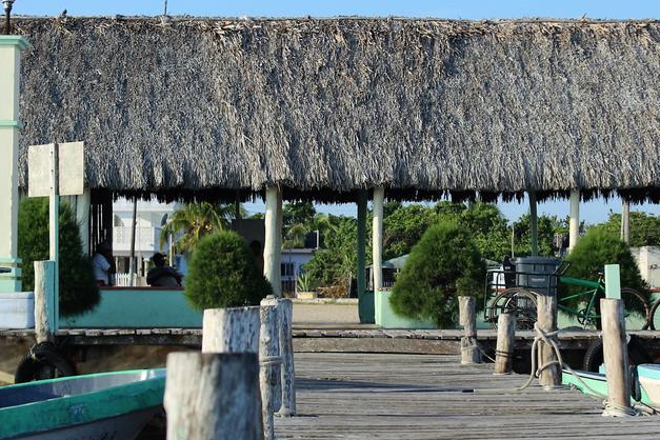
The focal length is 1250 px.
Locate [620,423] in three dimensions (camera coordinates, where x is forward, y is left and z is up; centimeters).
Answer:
(928, -216, -151)

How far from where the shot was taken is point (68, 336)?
14.7 meters

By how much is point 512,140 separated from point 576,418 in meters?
10.6

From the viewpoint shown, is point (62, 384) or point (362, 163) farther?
point (362, 163)

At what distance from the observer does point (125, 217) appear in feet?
186

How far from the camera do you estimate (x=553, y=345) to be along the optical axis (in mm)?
12122

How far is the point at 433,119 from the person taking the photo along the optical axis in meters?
20.1

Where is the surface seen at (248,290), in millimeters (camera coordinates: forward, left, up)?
(16413, 1056, -911)

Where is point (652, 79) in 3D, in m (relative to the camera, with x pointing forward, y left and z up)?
(21.23, -5.52, 2.41)

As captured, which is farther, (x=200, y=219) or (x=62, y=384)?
(x=200, y=219)

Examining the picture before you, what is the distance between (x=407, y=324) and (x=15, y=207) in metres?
5.73

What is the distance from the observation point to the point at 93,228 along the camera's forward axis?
68.5ft

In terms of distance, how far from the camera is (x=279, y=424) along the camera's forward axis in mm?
9342

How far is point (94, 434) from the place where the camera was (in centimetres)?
970

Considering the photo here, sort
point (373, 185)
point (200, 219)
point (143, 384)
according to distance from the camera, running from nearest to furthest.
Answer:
point (143, 384) < point (373, 185) < point (200, 219)

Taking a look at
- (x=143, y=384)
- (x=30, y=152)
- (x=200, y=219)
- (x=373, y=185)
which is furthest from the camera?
(x=200, y=219)

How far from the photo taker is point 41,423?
9184mm

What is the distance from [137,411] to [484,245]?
41029 mm

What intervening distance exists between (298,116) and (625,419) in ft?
37.1

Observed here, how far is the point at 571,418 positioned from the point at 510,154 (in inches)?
405

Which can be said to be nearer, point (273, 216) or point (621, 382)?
point (621, 382)

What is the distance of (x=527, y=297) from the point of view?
16551 mm

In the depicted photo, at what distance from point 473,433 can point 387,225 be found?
40.3m
